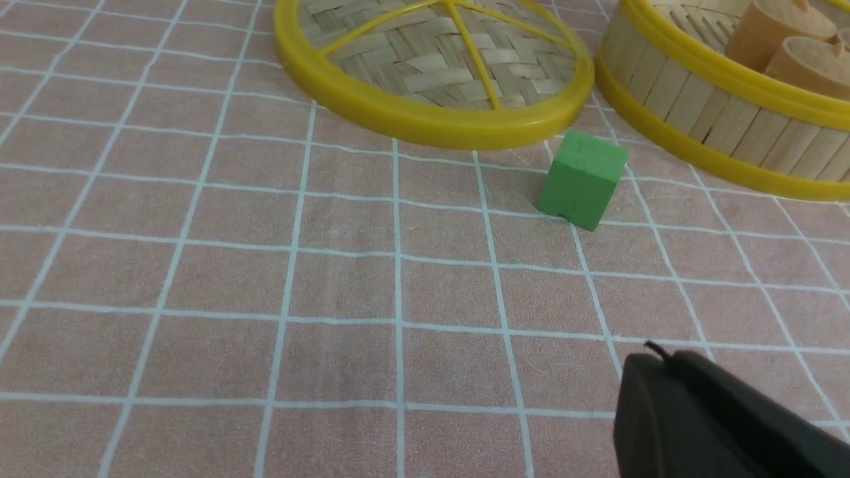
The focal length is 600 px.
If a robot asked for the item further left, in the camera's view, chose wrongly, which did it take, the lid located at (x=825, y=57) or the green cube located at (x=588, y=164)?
The lid.
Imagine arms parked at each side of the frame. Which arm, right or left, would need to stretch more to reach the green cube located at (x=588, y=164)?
Left.
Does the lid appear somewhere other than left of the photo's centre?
Yes.
